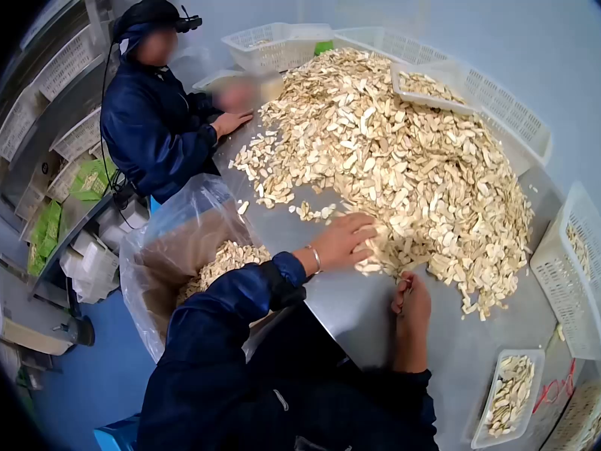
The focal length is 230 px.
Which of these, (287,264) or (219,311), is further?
(287,264)

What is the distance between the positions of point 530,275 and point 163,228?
114.2 cm

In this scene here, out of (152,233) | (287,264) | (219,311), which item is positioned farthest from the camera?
(152,233)

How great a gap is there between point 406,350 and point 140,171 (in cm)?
86.1

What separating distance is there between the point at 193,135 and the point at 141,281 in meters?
0.473

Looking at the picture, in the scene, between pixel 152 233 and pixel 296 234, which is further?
pixel 152 233

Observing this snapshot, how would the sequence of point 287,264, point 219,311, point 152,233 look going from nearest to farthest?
1. point 219,311
2. point 287,264
3. point 152,233

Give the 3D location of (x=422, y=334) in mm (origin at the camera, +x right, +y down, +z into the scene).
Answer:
(211, 196, 333)

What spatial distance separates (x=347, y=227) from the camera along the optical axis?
45.2 cm

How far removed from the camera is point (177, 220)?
70.2 centimetres

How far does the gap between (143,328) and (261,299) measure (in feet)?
1.397

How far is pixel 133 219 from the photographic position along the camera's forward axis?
113.0 cm

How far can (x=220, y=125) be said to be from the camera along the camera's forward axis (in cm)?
68.8

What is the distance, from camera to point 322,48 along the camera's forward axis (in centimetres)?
99.5

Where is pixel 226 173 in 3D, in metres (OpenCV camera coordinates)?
(-0.223, -0.153, 0.652)

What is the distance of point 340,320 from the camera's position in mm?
429

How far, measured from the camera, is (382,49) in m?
0.964

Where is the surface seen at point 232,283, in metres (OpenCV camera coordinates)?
(-0.112, 0.094, 0.355)

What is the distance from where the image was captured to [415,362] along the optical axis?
0.317 meters

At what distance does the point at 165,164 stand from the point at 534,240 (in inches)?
44.81

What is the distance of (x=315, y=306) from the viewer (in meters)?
0.454

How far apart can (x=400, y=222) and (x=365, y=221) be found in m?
0.090
